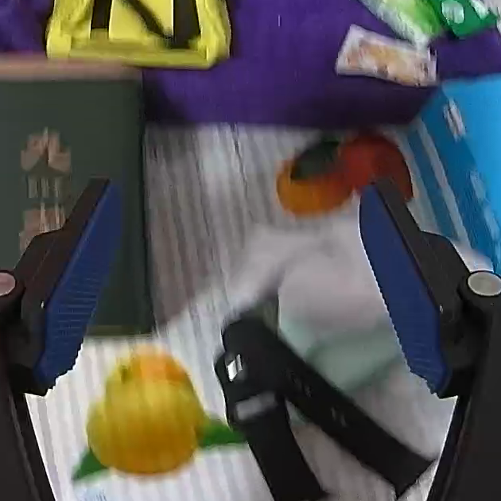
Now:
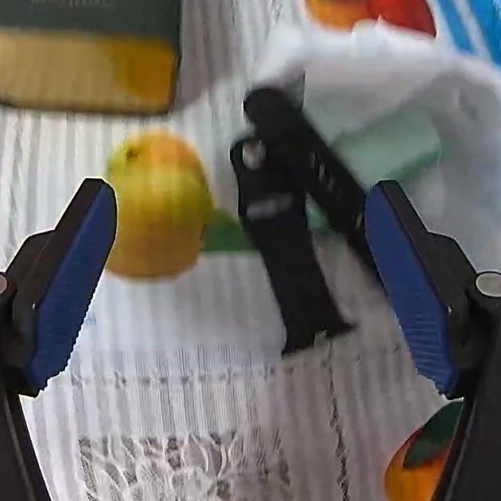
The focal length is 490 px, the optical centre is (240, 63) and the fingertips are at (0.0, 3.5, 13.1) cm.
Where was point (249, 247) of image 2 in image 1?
[238, 440]
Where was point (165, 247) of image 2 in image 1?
[164, 448]
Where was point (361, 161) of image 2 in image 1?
[336, 365]
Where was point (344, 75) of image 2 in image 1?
[318, 290]
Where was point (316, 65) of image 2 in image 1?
[289, 283]
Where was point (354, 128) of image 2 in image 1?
[327, 338]
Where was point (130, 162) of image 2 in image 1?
[124, 381]
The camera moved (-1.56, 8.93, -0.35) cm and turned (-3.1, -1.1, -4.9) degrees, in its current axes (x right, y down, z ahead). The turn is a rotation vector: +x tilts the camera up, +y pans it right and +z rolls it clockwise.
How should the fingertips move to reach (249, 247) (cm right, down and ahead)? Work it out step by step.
Match in image 1: (238, 440)
Lens distortion: too large to triangulate
Estimated depth ≈ 18.8 cm
Right of the camera ≈ 0.3 cm
Down from the camera ≈ 7.4 cm
From the fingertips = (right, down, depth) - fingertips = (0.3, 7.4, 18.8) - (0.0, 3.5, 13.1) = (0.3, 3.9, 5.7) cm
Between the fingers? no
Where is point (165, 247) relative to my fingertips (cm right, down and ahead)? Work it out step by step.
Match in image 1: (164, 448)
Lens distortion: too large to triangulate
Estimated depth ≈ 18.1 cm
Right of the camera ≈ -3.0 cm
Down from the camera ≈ 7.2 cm
From the fingertips = (right, down, depth) - fingertips = (-3.0, 7.2, 18.1) - (0.0, 3.5, 13.1) = (-3.0, 3.7, 5.0) cm
Between the fingers? no
